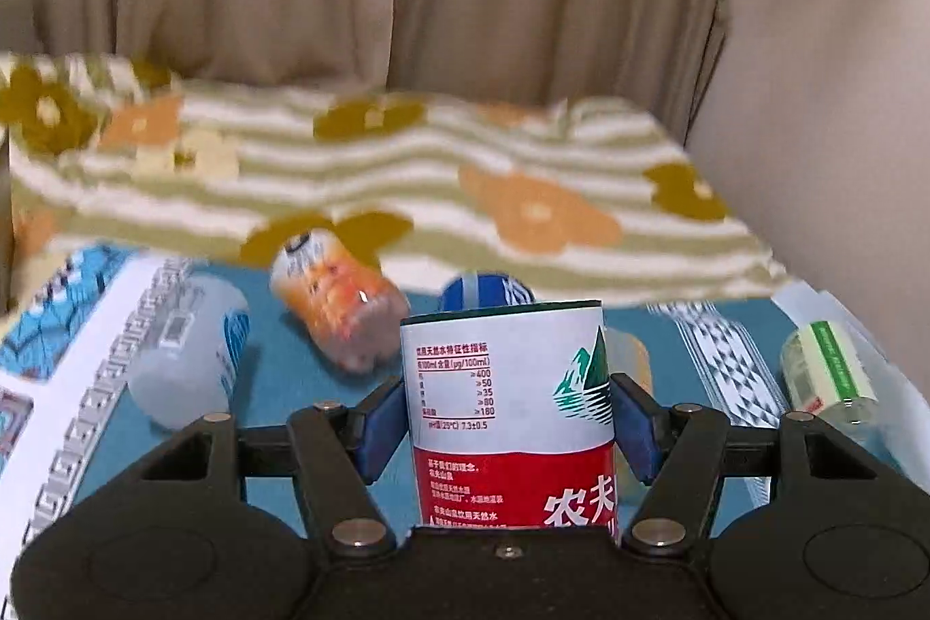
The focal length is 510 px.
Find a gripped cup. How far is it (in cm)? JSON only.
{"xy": [510, 412], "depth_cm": 11.7}
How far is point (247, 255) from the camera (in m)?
0.639
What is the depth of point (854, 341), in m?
0.360
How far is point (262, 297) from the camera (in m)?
0.333
